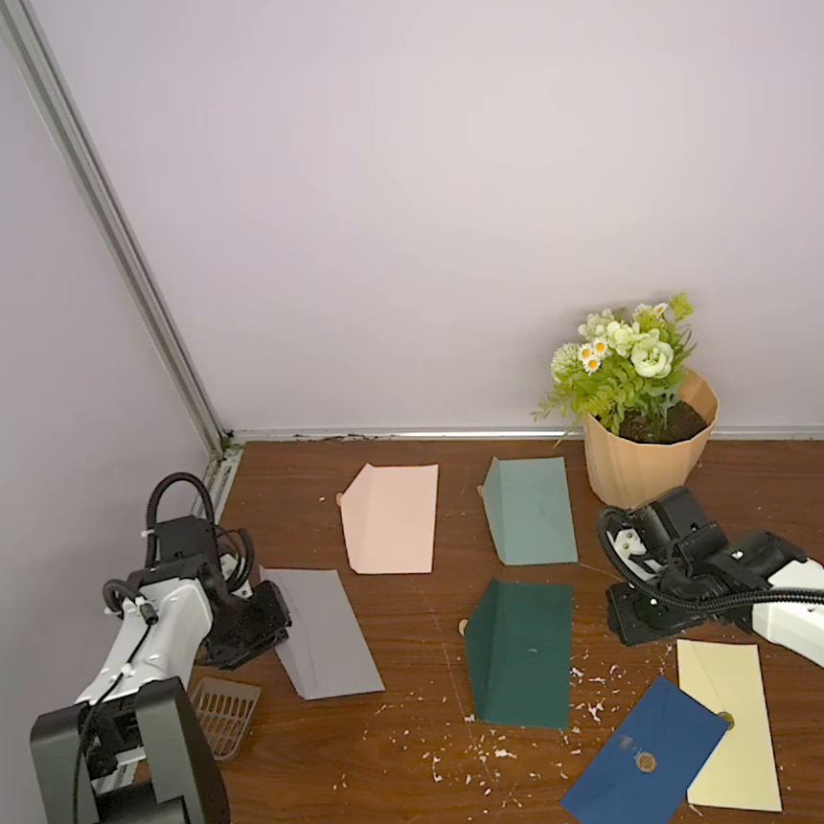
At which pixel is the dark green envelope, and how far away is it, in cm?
(519, 631), 99.9 cm
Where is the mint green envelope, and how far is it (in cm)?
(529, 501), 113.6 cm
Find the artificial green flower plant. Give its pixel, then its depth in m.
(621, 371), 0.900 m
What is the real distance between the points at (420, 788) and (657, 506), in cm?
47.8
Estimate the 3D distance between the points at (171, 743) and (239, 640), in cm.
33.6
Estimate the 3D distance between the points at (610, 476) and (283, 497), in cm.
54.3
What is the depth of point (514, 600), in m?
1.029
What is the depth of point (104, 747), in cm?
48.2
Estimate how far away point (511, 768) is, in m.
0.867
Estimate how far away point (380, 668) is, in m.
0.950
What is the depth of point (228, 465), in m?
1.239
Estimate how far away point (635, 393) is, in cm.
89.4
